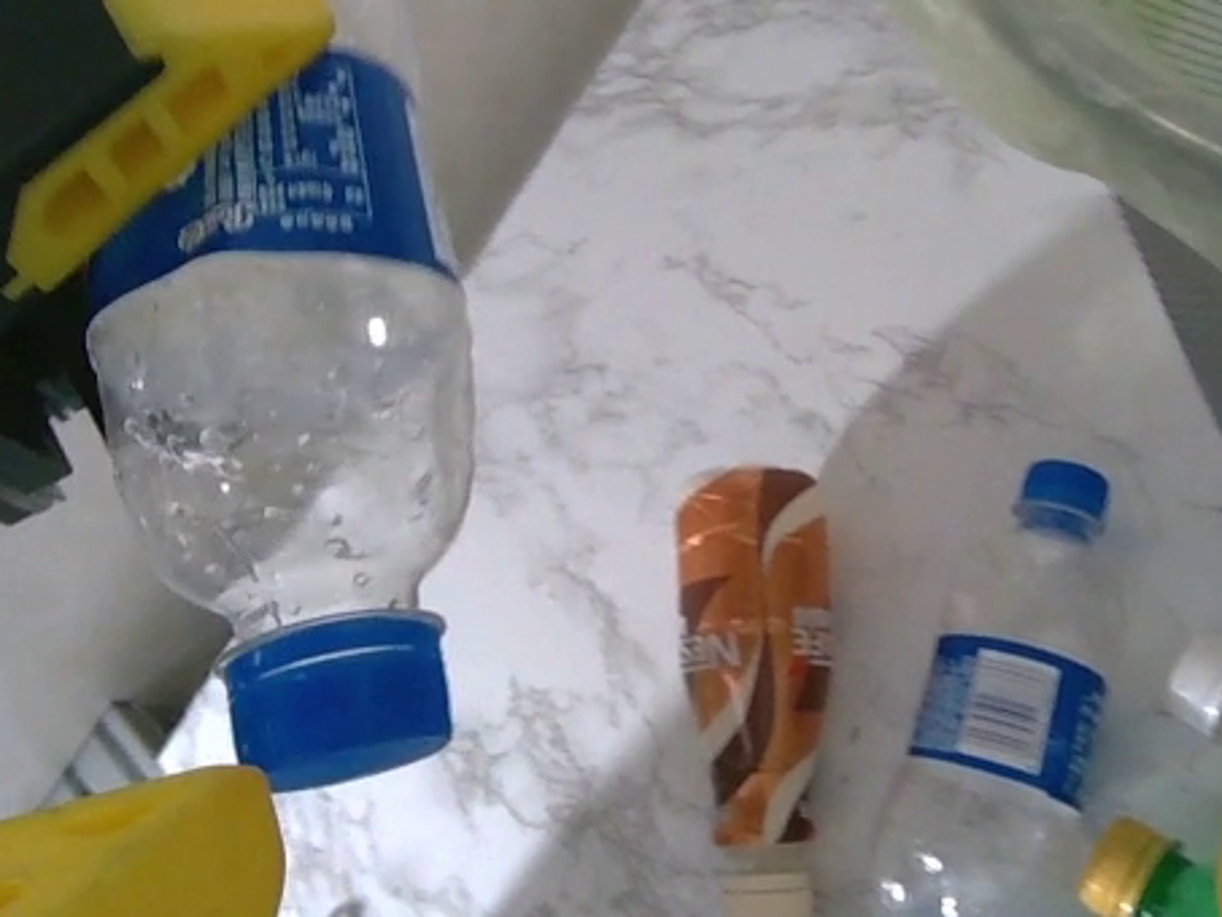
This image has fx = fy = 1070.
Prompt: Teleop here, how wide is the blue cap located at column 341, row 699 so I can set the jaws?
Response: 2.9 cm.

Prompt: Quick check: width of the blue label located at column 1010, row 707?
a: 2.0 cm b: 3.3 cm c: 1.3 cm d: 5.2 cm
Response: d: 5.2 cm

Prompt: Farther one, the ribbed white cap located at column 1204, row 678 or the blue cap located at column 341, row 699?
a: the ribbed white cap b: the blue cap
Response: a: the ribbed white cap

